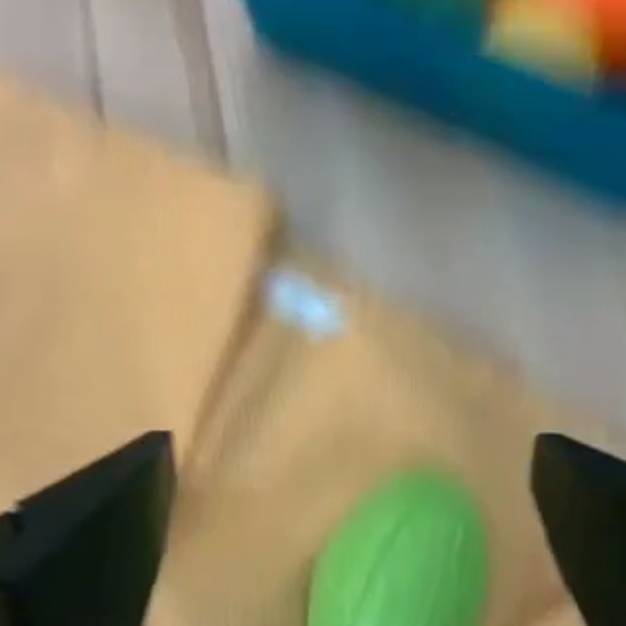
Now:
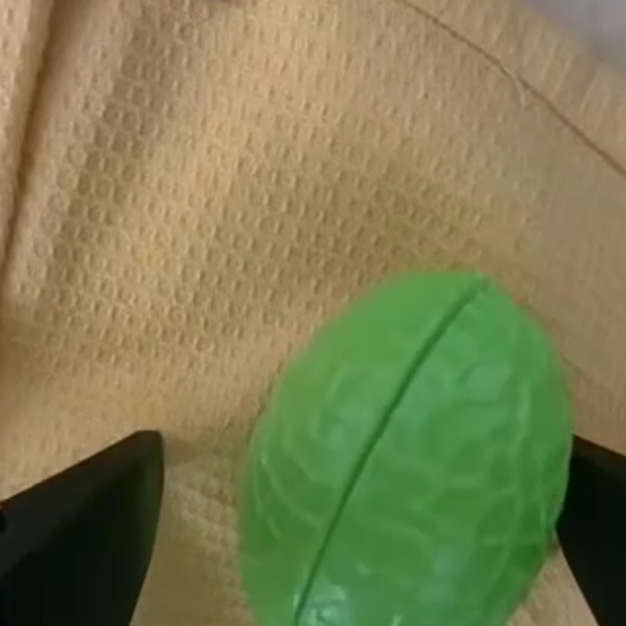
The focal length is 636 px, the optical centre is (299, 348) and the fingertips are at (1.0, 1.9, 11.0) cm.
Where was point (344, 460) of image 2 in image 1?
[370, 559]
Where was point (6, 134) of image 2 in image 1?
[200, 406]
